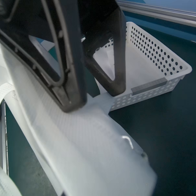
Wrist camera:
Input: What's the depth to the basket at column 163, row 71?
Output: roughly 33.5 cm
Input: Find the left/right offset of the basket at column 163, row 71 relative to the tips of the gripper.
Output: right: 24.4 cm
